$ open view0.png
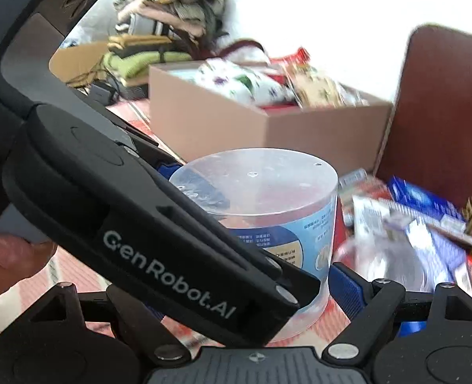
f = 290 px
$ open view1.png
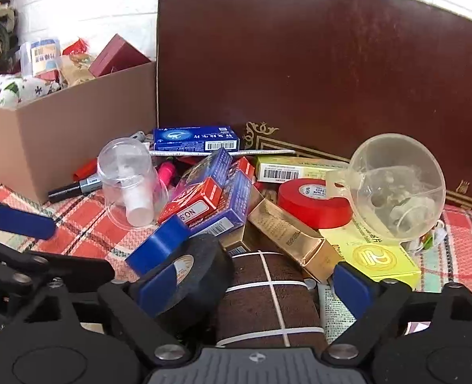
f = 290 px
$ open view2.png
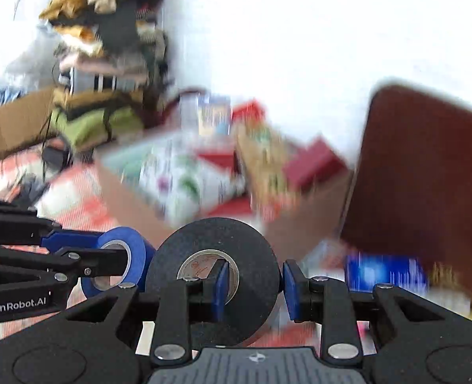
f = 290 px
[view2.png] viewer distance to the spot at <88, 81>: 580 mm.
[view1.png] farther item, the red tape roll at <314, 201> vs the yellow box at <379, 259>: The red tape roll.
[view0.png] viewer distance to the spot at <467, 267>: 171 mm.
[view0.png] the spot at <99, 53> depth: 921 mm.
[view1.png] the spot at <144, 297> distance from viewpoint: 102 mm.
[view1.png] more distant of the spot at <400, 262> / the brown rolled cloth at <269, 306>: The spot at <400, 262>.
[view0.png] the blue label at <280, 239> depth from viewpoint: 107 mm.
